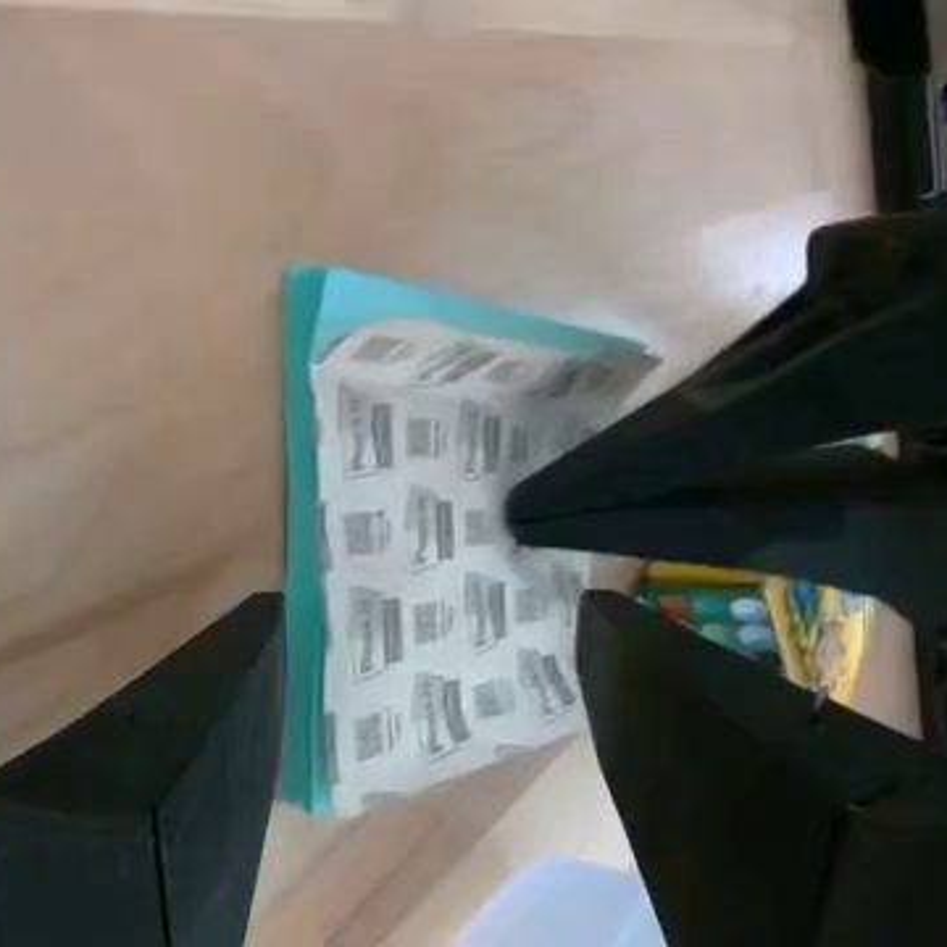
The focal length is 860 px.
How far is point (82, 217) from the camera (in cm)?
10.1
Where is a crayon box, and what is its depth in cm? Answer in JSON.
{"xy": [753, 627], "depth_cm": 18.9}
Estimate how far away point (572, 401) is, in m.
0.178
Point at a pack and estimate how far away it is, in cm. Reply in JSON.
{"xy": [411, 569], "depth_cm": 14.3}
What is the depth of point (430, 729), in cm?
14.5
